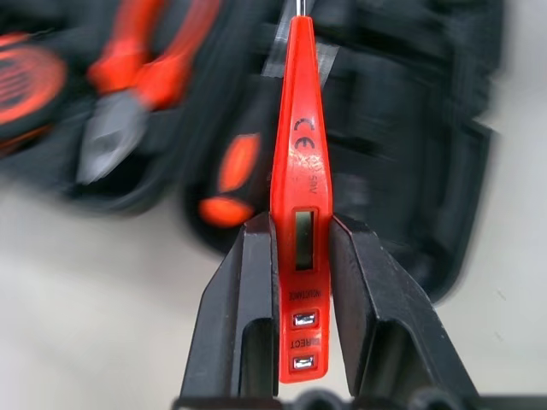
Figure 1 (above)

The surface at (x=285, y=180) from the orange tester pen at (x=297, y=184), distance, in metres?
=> 0.003 m
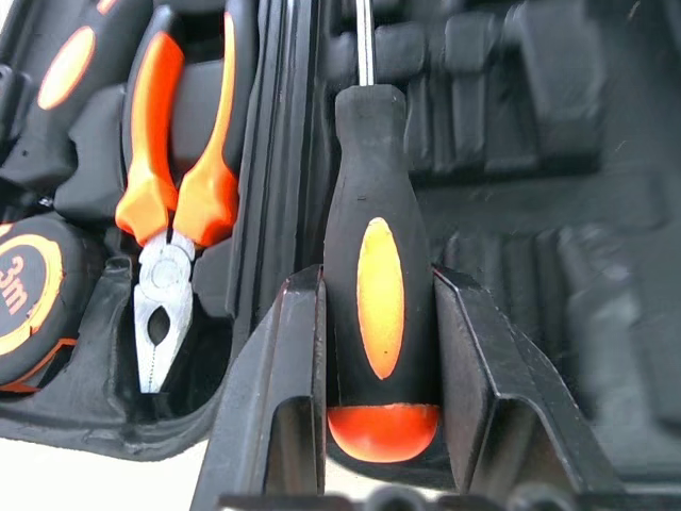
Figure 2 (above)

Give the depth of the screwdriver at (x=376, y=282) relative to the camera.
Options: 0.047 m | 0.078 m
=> 0.078 m
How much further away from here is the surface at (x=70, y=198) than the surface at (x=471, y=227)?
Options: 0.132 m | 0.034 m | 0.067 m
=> 0.034 m
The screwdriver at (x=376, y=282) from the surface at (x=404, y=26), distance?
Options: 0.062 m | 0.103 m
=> 0.103 m
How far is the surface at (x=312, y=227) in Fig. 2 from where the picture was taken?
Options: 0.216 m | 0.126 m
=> 0.126 m
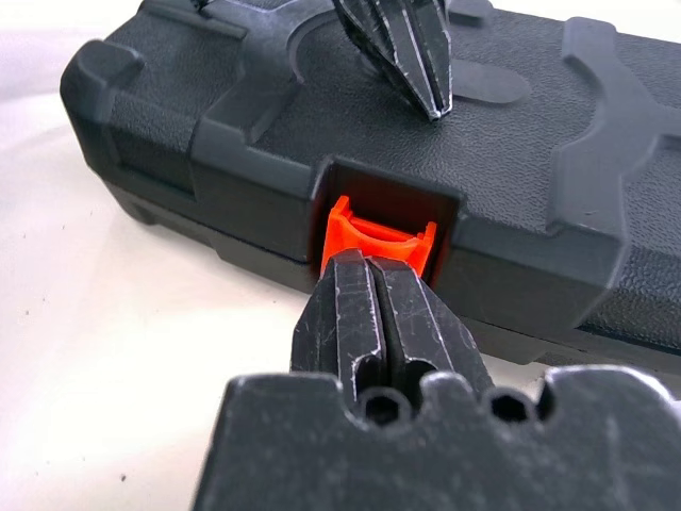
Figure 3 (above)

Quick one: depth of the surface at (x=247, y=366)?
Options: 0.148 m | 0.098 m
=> 0.148 m
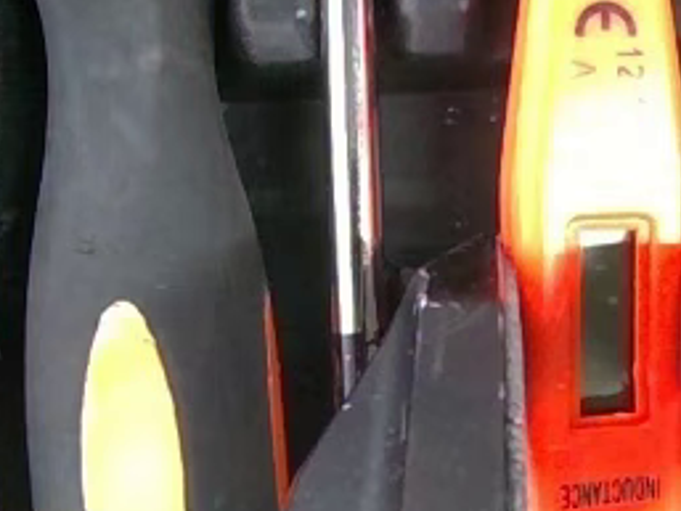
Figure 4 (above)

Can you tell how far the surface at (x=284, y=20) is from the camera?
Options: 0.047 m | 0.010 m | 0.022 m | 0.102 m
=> 0.102 m
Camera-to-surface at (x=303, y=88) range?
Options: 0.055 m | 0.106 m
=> 0.106 m
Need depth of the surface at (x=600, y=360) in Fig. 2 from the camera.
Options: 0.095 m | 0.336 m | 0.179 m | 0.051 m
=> 0.095 m
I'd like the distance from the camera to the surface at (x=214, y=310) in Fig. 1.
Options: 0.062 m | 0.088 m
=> 0.062 m
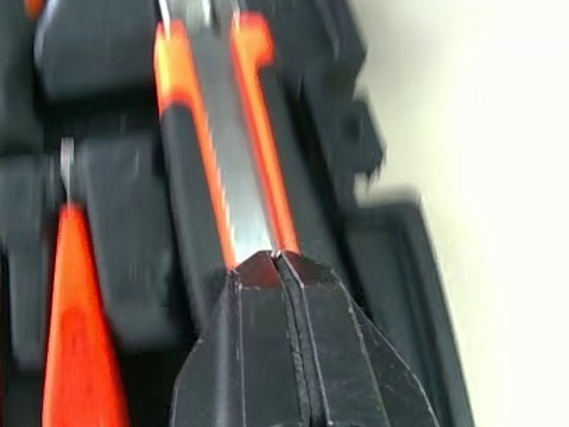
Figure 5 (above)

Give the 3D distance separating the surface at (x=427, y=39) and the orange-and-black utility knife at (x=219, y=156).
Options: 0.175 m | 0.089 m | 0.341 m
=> 0.089 m
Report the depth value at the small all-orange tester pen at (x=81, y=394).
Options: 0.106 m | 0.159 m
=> 0.106 m
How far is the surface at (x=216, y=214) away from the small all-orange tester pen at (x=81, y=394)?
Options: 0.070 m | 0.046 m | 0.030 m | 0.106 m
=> 0.046 m
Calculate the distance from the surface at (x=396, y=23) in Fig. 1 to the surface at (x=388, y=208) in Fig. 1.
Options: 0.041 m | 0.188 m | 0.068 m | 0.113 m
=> 0.113 m
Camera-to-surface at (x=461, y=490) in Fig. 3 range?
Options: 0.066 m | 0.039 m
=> 0.039 m
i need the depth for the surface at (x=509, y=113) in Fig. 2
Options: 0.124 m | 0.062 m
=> 0.124 m
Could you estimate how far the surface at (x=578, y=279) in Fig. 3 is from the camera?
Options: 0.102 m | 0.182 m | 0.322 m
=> 0.102 m
